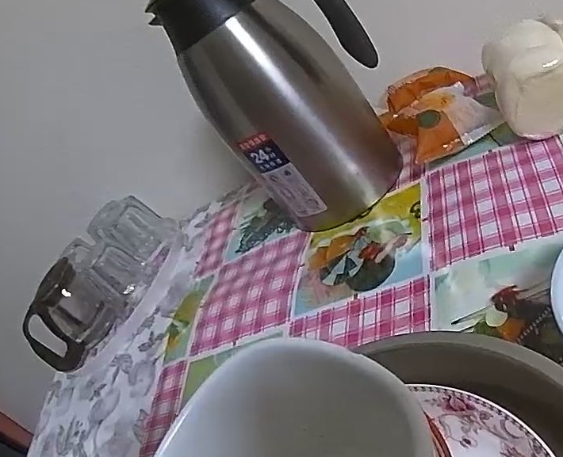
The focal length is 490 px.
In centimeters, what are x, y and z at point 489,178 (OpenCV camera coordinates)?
(15.9, -4.6, 36.1)

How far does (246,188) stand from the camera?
2.137 ft

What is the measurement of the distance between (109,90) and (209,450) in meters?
0.593

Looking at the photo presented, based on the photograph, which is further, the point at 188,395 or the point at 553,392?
the point at 188,395

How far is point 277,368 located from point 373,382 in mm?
45

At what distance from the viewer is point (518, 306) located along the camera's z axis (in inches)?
10.35

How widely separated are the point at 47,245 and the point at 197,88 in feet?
1.899

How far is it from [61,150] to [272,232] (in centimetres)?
41.6

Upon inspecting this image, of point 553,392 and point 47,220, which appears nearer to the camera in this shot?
point 553,392

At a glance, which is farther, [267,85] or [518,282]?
[267,85]

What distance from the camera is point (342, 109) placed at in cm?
41.1

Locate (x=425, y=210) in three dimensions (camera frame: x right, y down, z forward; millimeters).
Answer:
(115, -17, 386)

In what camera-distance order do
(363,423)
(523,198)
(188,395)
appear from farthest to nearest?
(188,395) > (523,198) > (363,423)

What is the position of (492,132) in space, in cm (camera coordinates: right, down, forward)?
(18.2, -9.5, 40.8)

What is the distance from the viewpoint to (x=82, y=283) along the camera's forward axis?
640mm

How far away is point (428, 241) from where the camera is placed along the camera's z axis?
35.6 cm

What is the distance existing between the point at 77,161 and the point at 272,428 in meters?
0.666

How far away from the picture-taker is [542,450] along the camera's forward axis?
0.465 feet

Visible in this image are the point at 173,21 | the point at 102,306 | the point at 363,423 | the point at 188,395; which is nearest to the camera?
the point at 363,423

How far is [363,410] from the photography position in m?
0.144

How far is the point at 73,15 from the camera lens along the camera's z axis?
576 mm

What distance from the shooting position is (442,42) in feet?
1.706

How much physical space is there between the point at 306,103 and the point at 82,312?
442mm
